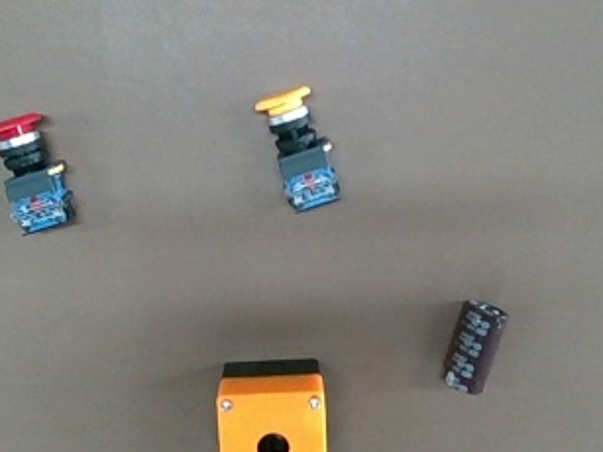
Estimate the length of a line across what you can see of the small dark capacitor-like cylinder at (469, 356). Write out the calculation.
True span ≈ 6.5 cm
Endpoints: (458, 389), (488, 303)
Span in the image = √((488 - 458)² + (389 - 303)²) = 91 px
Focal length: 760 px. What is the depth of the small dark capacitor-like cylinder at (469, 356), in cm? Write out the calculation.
Depth = focal length · true span / span in the image = 760 · 6.5 / 91 = 54.3 cm
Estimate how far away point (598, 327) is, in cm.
56.0
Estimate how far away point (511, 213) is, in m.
0.544
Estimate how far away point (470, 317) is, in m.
0.544
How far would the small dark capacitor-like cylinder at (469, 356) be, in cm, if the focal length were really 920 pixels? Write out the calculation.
Depth = focal length · true span / span in the image = 920 · 6.5 / 91 = 65.7 cm
